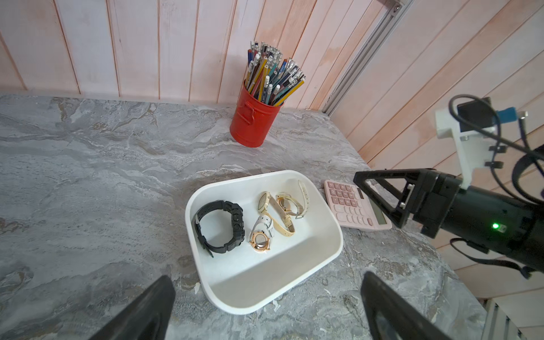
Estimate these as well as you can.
From this vantage point, how far off is the surface at [382, 109]? Reply in plain English.
The depth is 25.5 inches.
Along the viewing direction, how far away is the surface at [385, 140]? Reply in plain English.
Depth: 25.8 inches.
What's the distance to the surface at [354, 65] from the camera position? Reply in plain English.
Around 26.3 inches.
In terms of depth, which comes first from the camera: the surface at [383, 321] or the surface at [82, 258]? Reply in plain English.
It's the surface at [383, 321].
The surface at [145, 22] is how far from the camera? Reply in plain English.
13.6 inches or so.
Is the surface at [348, 304] less than 20 inches out from the lens? Write 1 for yes and 0 for no.
1
In three-dimensional space, how far apart are the surface at [383, 321] and the surface at [382, 109]? Reply in plain English.
That's roughly 28.1 inches.
What's the length of the vector from the surface at [82, 258] to the surface at [348, 304]? Reply in plain English.
Looks like 15.4 inches.
